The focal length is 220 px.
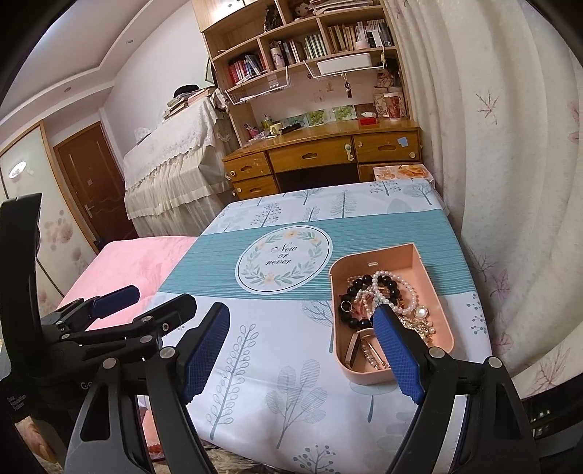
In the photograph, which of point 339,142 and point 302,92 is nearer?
point 339,142

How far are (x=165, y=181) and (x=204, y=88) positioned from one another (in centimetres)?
80.6

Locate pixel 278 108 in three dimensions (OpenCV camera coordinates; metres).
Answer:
(-0.187, -1.128, 1.515)

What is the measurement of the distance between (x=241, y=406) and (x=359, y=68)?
147.8 centimetres

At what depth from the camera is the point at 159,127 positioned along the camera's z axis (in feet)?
4.897

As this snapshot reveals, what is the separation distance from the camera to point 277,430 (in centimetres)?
19.6

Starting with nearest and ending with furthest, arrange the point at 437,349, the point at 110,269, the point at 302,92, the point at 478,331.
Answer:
the point at 437,349, the point at 478,331, the point at 110,269, the point at 302,92

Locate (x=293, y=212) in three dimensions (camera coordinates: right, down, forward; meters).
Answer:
(-0.021, -0.100, 0.589)

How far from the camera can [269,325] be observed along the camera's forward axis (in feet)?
1.071

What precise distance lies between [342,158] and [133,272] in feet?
4.123

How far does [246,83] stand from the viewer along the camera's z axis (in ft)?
3.935

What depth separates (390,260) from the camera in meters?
0.324

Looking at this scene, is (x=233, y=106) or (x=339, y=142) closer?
(x=339, y=142)

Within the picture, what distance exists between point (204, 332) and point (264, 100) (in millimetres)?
1894

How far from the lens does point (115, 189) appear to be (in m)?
2.381

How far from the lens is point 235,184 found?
1446 mm

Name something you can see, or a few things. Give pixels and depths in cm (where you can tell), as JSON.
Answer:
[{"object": "tray", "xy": [412, 255], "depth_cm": 31.7}, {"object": "curtain", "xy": [510, 146]}]

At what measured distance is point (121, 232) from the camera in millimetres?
2525
